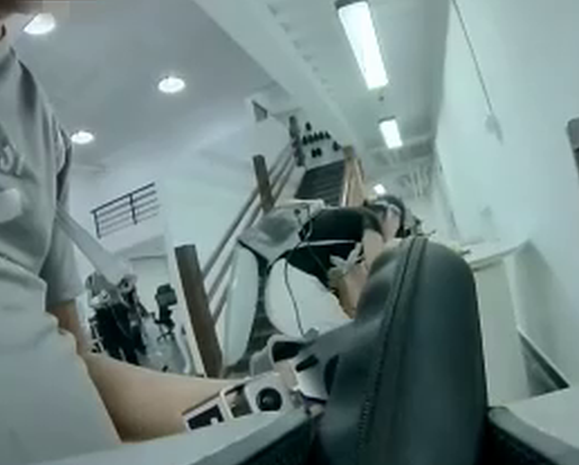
If you stretched a string from the case at (400, 412) straight to the point at (526, 115), how long would it be? (in meters)
1.350
Estimate the distance from the camera to the point at (526, 115). (in meters)
1.021
depth from camera for the case at (400, 412)
(in meters)
0.080
Where along the depth axis is the point at (200, 331), counting from the camera? (in meters)
3.164
Depth reading at the point at (411, 439)? (in meters)
0.077
Depth comparison between the point at (326, 113) and the point at (317, 25): which is farther?
point at (326, 113)
